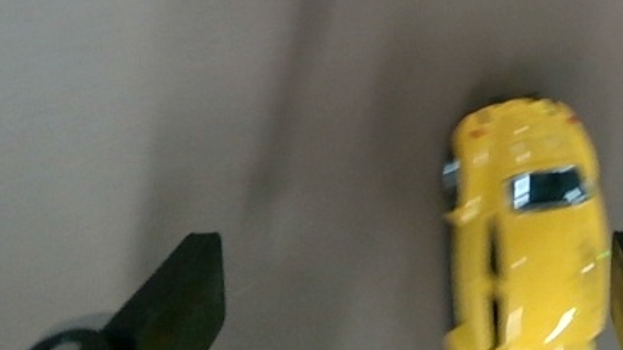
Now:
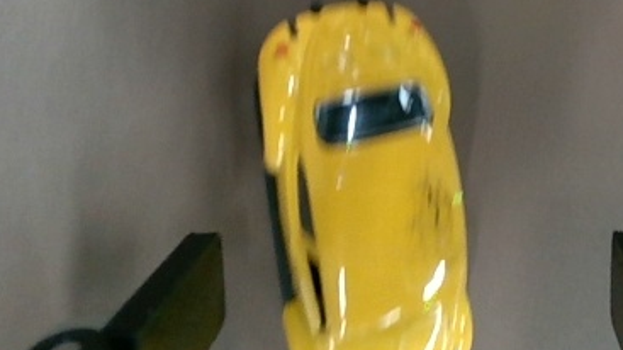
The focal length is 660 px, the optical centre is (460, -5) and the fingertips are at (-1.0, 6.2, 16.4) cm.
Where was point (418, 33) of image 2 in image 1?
[577, 126]
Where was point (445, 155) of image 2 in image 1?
[597, 223]
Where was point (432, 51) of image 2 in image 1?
[587, 141]
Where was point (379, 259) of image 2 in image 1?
[547, 299]
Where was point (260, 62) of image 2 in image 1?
[455, 139]
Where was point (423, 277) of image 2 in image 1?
[576, 317]
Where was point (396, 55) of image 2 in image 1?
[562, 142]
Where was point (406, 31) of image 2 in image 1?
[569, 124]
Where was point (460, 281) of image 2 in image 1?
[603, 322]
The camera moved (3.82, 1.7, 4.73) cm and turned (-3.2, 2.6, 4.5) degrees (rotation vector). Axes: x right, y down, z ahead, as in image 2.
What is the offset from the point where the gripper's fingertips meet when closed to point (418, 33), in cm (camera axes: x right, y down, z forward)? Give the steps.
Match in image 1: (577, 126)
Lens distortion: small
Without the rotation = (577, 126) rotated by (3.2, -2.6, -4.5) degrees = (554, 79)
Disparity in x = 554 - 418 = 136 px
Pixels from centre = 554 - 460 = 94 px
Depth = (focal length × move right - pixels from centre × move ahead) / disparity = (660 × 3.82 - 94 × 4.73) / 136 = (2521.2 - 444.62) / 136 = 2076.58 / 136 = 15.3 cm
Right of the camera = (x - centre x) × depth / focal length = (418 - 460) × 15.3 / 660 = -1.0 cm
Down from the camera = (y - centre y) × depth / focal length = (33 - (-5)) × 15.3 / 660 = 0.9 cm
Offset = (right, down, depth) - fingertips = (-1.0, 0.9, 15.3) - (-1.0, 6.2, 16.4) = (0.0, -5.3, -1.1) cm
Between the fingers? no
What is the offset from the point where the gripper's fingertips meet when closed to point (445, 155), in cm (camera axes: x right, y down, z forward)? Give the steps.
Match in image 1: (597, 223)
Lens distortion: small
Without the rotation = (597, 223) rotated by (3.2, -2.6, -4.5) degrees = (580, 171)
Disparity in x = 580 - 445 = 135 px
Pixels from centre = 580 - 460 = 120 px
Depth = (focal length × move right - pixels from centre × move ahead) / disparity = (660 × 3.82 - 120 × 4.73) / 135 = (2521.2 - 567.6) / 135 = 1953.6 / 135 = 14.5 cm
Right of the camera = (x - centre x) × depth / focal length = (445 - 460) × 14.5 / 660 = -0.3 cm
Down from the camera = (y - centre y) × depth / focal length = (155 - (-5)) × 14.5 / 660 = 3.5 cm
Offset = (right, down, depth) - fingertips = (-0.3, 3.5, 14.5) - (-1.0, 6.2, 16.4) = (0.7, -2.7, -1.9) cm
Between the fingers? no
